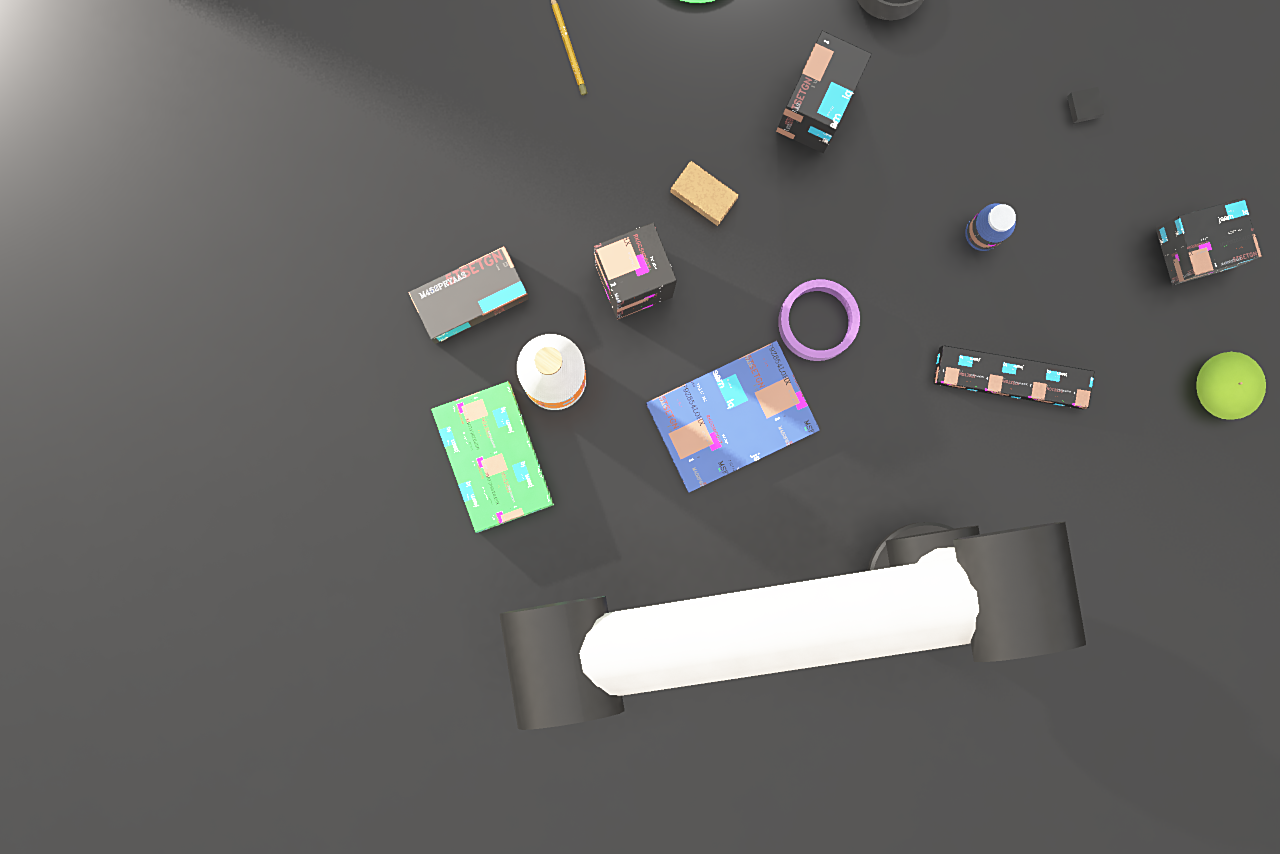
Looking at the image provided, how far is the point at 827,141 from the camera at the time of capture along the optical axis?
9.228 feet

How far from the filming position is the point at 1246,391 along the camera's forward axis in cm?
281.5

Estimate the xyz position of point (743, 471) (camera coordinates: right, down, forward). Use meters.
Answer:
(0.124, 0.054, 2.876)

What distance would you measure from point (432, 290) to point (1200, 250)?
897 millimetres

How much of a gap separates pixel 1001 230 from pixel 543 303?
1.816 feet

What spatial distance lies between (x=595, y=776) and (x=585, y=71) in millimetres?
849

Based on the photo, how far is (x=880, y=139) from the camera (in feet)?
9.503

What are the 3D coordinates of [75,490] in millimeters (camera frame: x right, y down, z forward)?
(-676, 76, 2866)

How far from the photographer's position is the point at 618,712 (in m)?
2.367

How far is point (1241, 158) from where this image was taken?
2901 millimetres

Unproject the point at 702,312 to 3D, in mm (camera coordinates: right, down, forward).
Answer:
(75, -138, 2885)

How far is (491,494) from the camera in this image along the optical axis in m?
2.810

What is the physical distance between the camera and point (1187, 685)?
9.420ft

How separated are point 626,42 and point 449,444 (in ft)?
1.758

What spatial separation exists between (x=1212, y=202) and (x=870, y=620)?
91.5 cm

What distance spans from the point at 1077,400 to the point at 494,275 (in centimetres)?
70.8

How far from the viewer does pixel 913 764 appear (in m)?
2.863

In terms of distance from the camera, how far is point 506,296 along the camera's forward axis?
9.227 feet
